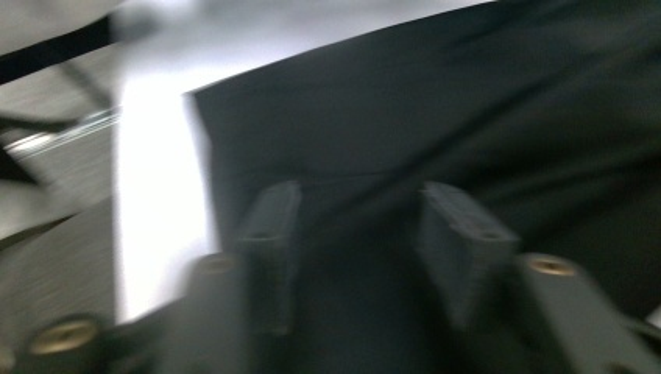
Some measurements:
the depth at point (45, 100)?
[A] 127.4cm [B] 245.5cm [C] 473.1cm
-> A
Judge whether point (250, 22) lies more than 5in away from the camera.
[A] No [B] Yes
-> B
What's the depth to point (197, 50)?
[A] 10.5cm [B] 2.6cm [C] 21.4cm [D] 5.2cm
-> C
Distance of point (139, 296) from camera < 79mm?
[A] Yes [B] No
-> B
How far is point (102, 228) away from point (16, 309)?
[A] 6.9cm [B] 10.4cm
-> A
